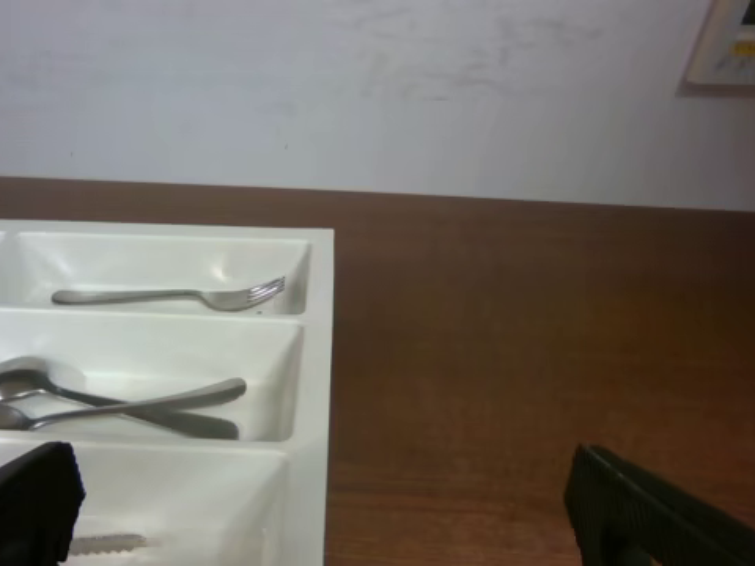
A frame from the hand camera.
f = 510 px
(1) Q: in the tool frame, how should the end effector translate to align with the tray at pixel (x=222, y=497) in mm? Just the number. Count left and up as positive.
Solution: 48, -130
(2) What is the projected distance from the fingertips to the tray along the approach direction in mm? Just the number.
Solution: 112
